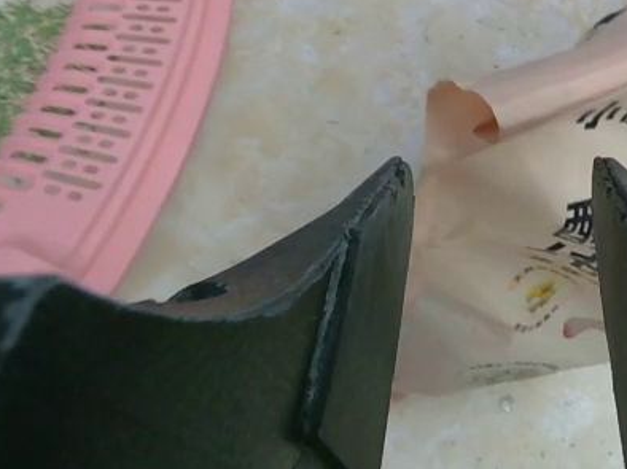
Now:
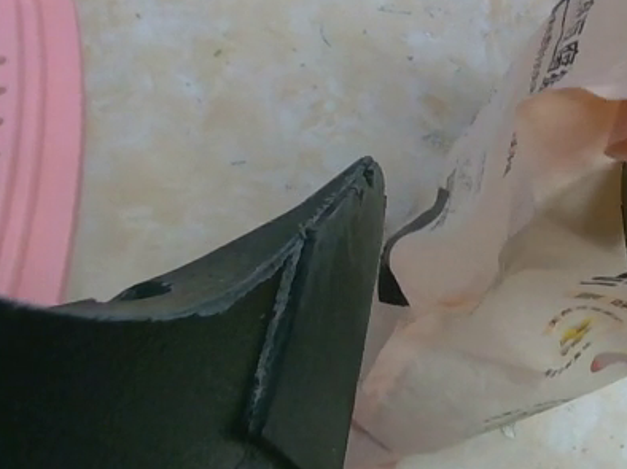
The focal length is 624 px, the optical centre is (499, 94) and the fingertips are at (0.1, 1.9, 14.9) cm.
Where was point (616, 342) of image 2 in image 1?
[583, 306]
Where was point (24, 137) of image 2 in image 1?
[180, 58]
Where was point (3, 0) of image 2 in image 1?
out of view
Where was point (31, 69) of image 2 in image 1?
[196, 11]
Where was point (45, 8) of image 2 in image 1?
out of view
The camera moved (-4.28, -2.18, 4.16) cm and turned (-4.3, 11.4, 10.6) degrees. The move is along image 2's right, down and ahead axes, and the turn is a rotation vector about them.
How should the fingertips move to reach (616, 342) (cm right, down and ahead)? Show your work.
Same point in image 1: (583, 306)
Lens distortion: small
Corrected for the turn = (583, 306) rotated by (4.3, -11.4, -10.6) degrees = (491, 246)
Disparity in x = 491 − 616 = -125 px
Pixels from centre = 491 − 499 = -8 px
Depth = (focal length × move right − pixels from centre × move ahead) ÷ disparity = (624 × (-4.28) − (-8) × 4.16) ÷ (-125) = (-2670.72 − (-33.28)) ÷ (-125) = -2637.44 ÷ (-125) = 21.1 cm
Right of the camera = (x − centre x) × depth ÷ focal length = (616 − 499) × 21.1 ÷ 624 = 4.0 cm
Down from the camera = (y − centre y) × depth ÷ focal length = (342 − 94) × 21.1 ÷ 624 = 8.4 cm
Offset = (right, down, depth) − fingertips = (4.0, 8.4, 21.1) − (0.1, 1.9, 14.9) = (3.9, 6.5, 6.2) cm
Would closing now pinch that exact spot? no
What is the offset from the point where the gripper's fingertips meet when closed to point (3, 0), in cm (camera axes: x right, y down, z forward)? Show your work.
Same point in image 1: out of view, so can't triangulate
Estimated depth ≈ 24.7 cm
Right of the camera ≈ -19.9 cm
Down from the camera ≈ -3.8 cm
Offset = (right, down, depth) − fingertips = (-19.9, -3.8, 24.7) − (0.1, 1.9, 14.9) = (-20.0, -5.7, 9.8) cm
Would closing now pinch that exact spot? no
